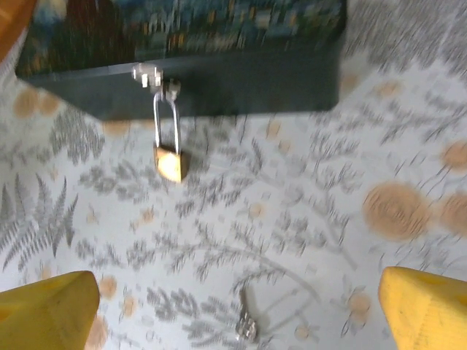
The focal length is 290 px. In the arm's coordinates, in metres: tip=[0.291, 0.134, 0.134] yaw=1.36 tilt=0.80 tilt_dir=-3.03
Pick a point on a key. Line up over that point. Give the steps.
Key: at (246, 324)
Going straight down, the gripper lands at: (291, 273)
Gap right in the picture ≈ -0.035 m
Gap up in the picture ≈ -0.034 m
Picture right, in the arm's axes = (cos(yaw), sin(yaw)) = (cos(1.36), sin(1.36)) = (0.209, 0.978)
Picture up, in the arm's axes = (-sin(yaw), cos(yaw)) = (-0.978, 0.209)
Move = gap right · picture right + gap up · picture up = -0.035 · (0.209, 0.978) + (-0.034) · (-0.978, 0.209) = (0.026, -0.041) m
Target = tip + move = (0.291, 0.134) + (0.026, -0.041) = (0.317, 0.093) m
Length of the move = √(0.026² + (-0.041)²) = 0.049 m
Lined up already (within 0.02 m)? 0.049 ≥ 0.02, so no
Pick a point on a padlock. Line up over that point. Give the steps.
Padlock: at (169, 162)
Going straight down, the gripper lands at: (291, 273)
Gap right in the picture ≈ -0.088 m
Gap up in the picture ≈ 0.087 m
Picture right, in the arm's axes = (cos(yaw), sin(yaw)) = (cos(1.36), sin(1.36)) = (0.209, 0.978)
Picture up, in the arm's axes = (-sin(yaw), cos(yaw)) = (-0.978, 0.209)
Move = gap right · picture right + gap up · picture up = -0.088 · (0.209, 0.978) + 0.087 · (-0.978, 0.209) = (-0.103, -0.068) m
Target = tip + move = (0.291, 0.134) + (-0.103, -0.068) = (0.188, 0.066) m
Length of the move = √((-0.103)² + (-0.068)²) = 0.123 m
Lined up already (within 0.02 m)? 0.123 ≥ 0.02, so no
